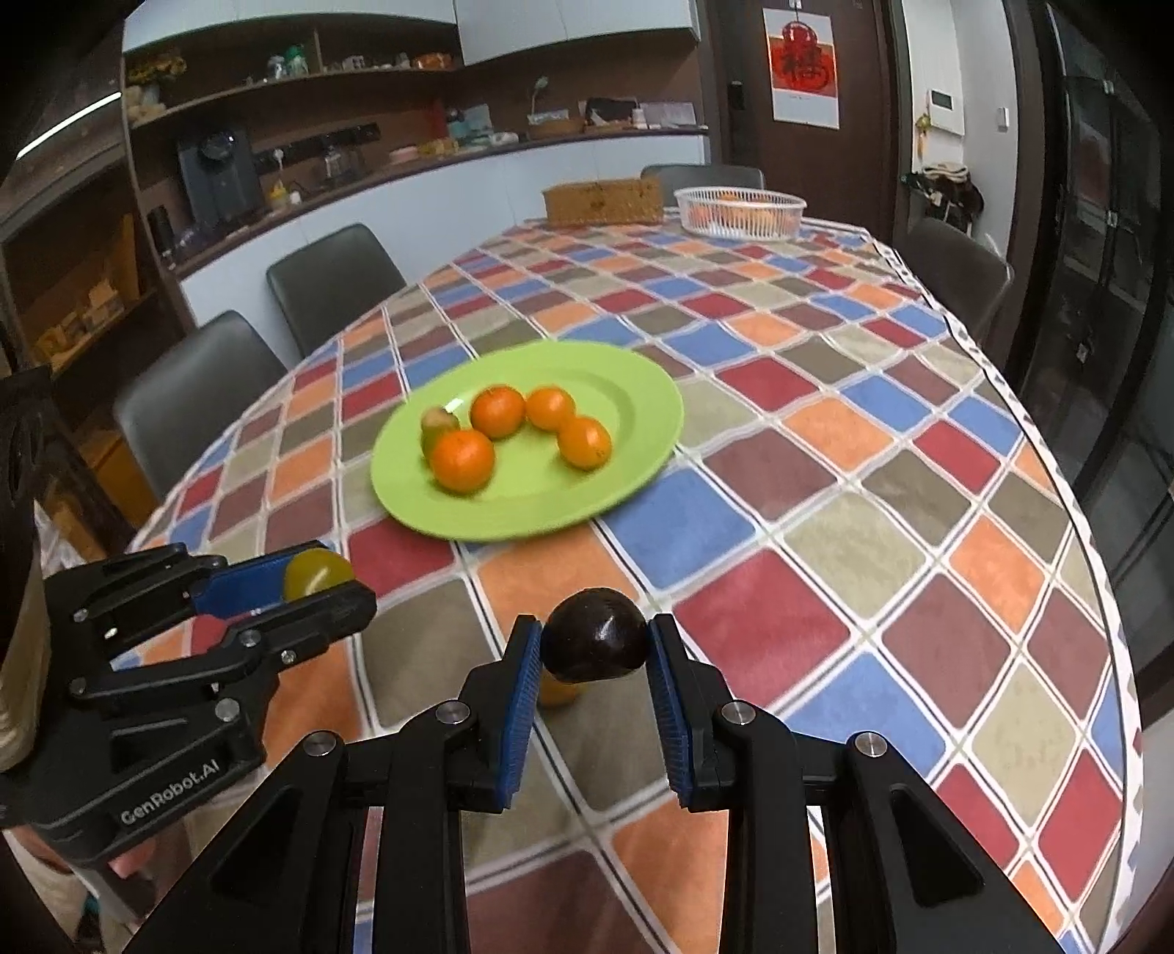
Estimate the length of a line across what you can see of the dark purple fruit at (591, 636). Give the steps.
Physical size ≈ 2.4 cm
Opposite edges: (585, 589), (598, 680)
Size in pixels = √((598 - 585)² + (680 - 589)²) = 92 px
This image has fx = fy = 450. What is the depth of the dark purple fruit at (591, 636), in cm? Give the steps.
Depth = focal length · physical size / size in pixels = 450 · 2.4 / 92 = 11.7 cm
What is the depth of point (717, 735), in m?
0.075
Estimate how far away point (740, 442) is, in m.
0.285
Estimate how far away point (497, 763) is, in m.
0.068
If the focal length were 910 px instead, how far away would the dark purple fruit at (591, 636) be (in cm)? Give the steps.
Depth = focal length · physical size / size in pixels = 910 · 2.4 / 92 = 23.7 cm
